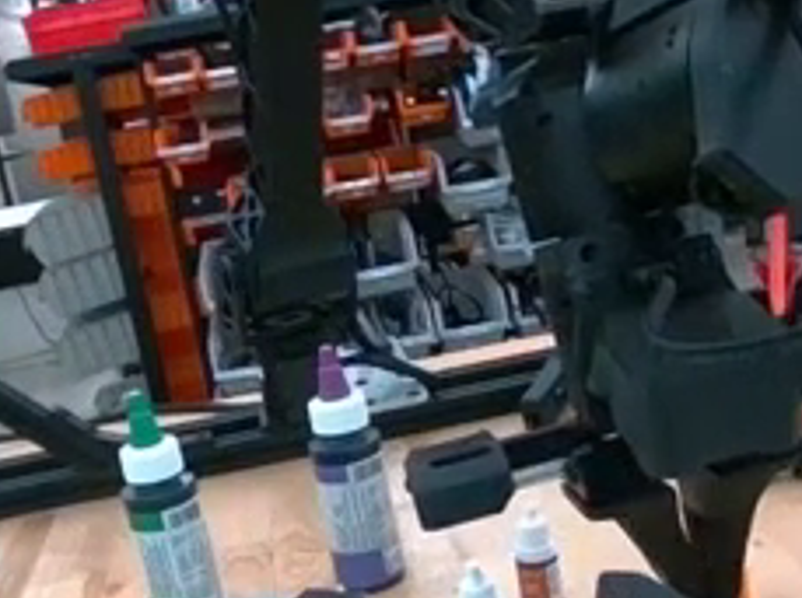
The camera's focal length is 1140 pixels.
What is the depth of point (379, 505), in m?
0.547
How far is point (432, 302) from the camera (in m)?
2.390
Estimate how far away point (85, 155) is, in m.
2.616
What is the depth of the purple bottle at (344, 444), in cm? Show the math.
True size ≈ 12.2 cm
Edge pixels: (324, 347), (375, 590)
Size in the image = sqrt((375 - 324)^2 + (590 - 347)^2) = 248 px
Distance from the camera = focal length * true size / size in the image = 1140 * 12.2 / 248 = 56.1 cm
